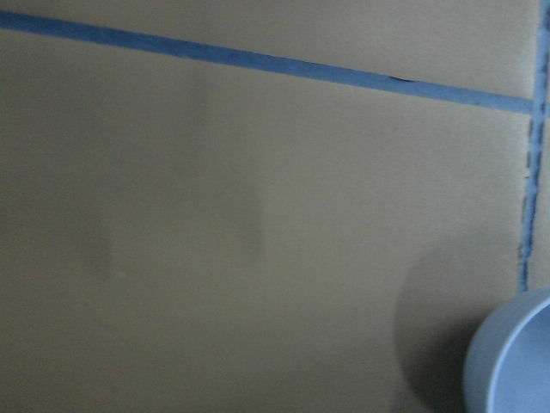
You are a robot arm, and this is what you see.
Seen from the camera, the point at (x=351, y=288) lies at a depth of 25.3 cm.
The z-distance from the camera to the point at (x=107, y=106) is 22.6 cm.
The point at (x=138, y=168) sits 22.9 cm from the camera.
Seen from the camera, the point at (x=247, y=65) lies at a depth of 23.8 cm.
